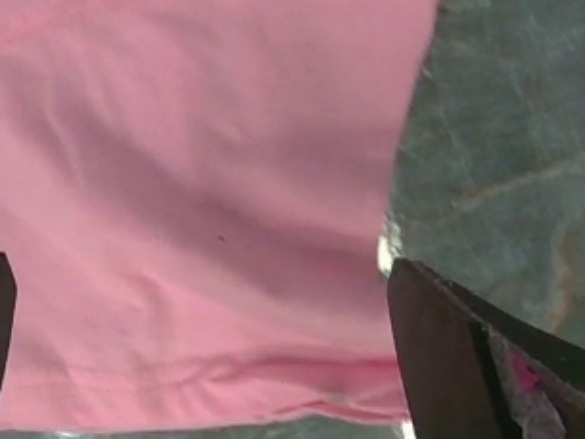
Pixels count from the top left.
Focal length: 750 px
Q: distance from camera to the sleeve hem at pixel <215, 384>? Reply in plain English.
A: From where the picture was taken, the sleeve hem at pixel <215, 384> is about 25.4 cm away.
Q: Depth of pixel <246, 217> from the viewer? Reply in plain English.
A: Pixel <246, 217> lies at roughly 24.7 cm from the camera.
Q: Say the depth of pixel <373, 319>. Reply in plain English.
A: Pixel <373, 319> sits 25.5 cm from the camera.
